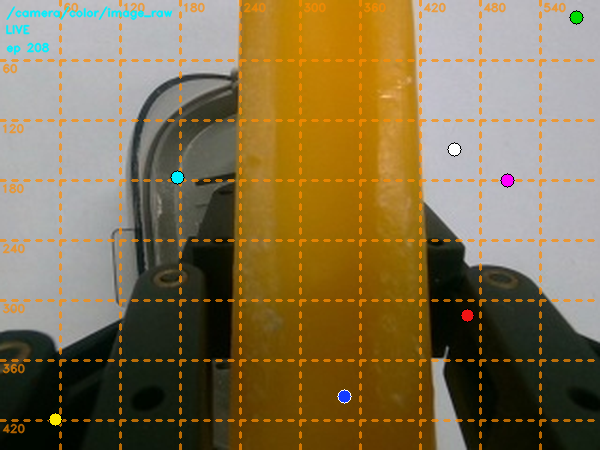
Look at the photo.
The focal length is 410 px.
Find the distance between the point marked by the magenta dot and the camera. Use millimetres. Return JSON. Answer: {"value_mm": 199}
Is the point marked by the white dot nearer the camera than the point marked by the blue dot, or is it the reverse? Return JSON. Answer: {"value": "point marked by the blue dot"}
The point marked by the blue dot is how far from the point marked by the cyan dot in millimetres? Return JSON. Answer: {"value_mm": 103}
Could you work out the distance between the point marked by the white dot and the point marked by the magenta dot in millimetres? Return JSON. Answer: {"value_mm": 30}
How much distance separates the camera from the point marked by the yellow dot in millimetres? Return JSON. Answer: {"value_mm": 59}
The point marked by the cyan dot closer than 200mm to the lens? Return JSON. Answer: {"value": true}
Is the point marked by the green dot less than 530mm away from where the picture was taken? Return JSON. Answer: {"value": true}
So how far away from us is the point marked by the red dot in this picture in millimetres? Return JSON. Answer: {"value_mm": 75}
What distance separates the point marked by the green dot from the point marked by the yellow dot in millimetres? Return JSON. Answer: {"value_mm": 289}
